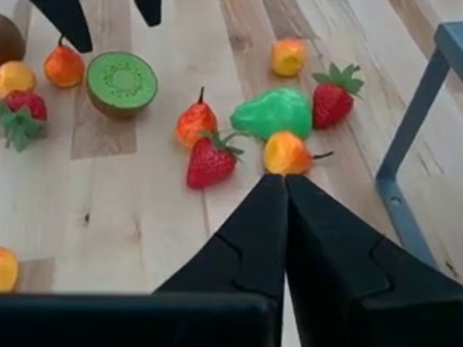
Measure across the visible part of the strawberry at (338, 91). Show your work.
True size: about 4.1 cm
Edges: (338, 69), (338, 120)
Size in the image = 120 - 69 = 51 px
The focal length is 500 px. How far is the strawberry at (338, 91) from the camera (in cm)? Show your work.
Depth = focal length * true size / size in the image = 500 * 4.1 / 51 = 40.2 cm
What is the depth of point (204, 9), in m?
0.482
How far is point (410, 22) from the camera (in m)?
0.490
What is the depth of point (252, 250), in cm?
6.9
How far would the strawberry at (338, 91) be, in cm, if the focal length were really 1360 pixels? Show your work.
Depth = focal length * true size / size in the image = 1360 * 4.1 / 51 = 109.3 cm
